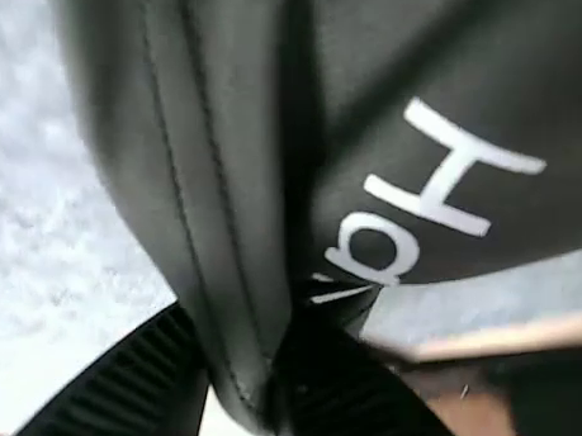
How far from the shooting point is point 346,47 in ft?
0.347

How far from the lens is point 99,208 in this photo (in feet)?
0.515

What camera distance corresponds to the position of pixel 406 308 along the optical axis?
0.205m

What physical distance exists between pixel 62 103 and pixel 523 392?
20.5 cm

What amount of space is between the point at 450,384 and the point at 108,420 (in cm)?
18.9

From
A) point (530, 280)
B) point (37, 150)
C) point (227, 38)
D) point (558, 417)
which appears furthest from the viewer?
point (558, 417)

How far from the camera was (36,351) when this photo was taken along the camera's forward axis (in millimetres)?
227

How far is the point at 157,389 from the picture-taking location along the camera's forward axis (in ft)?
0.320

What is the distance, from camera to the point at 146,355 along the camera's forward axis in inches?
4.12

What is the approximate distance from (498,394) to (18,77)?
0.214 metres

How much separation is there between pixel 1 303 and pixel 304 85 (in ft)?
0.470

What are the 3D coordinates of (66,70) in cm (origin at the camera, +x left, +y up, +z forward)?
(4.6, 3.0, 11.5)

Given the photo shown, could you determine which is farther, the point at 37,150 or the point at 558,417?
the point at 558,417

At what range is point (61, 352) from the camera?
228 mm

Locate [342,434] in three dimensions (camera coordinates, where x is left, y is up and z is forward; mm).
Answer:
(-8, -33, 89)

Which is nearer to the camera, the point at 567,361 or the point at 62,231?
the point at 62,231

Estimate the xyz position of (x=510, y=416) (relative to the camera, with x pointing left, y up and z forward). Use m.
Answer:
(-0.087, -0.079, 0.237)

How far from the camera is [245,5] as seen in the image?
0.316 ft

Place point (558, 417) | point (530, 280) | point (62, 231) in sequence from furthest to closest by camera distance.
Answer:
point (558, 417) > point (530, 280) > point (62, 231)

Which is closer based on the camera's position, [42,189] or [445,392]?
[42,189]

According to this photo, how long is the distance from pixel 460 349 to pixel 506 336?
0.018m

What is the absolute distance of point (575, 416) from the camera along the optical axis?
0.745ft

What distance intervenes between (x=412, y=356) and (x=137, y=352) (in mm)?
156
